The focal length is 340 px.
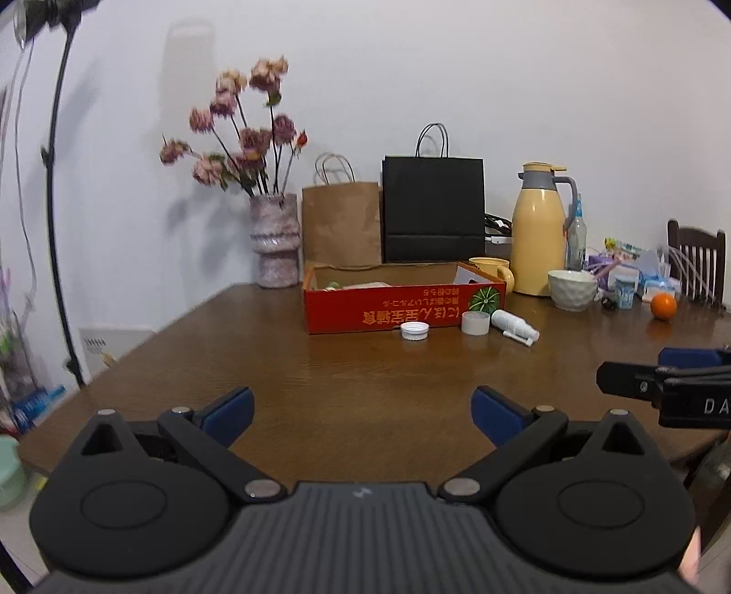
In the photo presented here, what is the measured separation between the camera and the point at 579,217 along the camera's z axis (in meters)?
0.854

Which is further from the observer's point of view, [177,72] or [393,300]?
[177,72]

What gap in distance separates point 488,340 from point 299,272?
586 mm

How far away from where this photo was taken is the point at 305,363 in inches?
16.63

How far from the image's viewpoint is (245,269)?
3.132 feet

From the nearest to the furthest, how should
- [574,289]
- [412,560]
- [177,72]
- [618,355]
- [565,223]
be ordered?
1. [412,560]
2. [618,355]
3. [574,289]
4. [565,223]
5. [177,72]

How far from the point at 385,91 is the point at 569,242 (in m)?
0.689

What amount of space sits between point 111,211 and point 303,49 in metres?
0.814

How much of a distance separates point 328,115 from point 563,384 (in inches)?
33.67

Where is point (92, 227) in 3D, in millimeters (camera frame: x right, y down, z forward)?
(-966, -275, 909)

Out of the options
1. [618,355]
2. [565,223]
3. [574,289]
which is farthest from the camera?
[565,223]

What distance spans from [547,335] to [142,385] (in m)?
0.578

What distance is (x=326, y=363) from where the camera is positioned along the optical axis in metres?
0.421

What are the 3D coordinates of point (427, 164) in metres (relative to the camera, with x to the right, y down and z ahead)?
(0.155, -0.343, 0.774)

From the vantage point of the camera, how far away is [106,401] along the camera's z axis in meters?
0.304

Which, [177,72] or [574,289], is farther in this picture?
[177,72]

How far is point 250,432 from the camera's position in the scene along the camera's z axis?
0.280 meters

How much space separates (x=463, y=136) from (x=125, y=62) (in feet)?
3.909

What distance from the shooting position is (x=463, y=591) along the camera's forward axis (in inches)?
1.34

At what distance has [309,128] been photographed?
846mm

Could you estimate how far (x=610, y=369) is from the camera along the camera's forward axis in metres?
0.160

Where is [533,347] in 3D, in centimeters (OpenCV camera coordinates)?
(24.0, 6.0, 43.9)
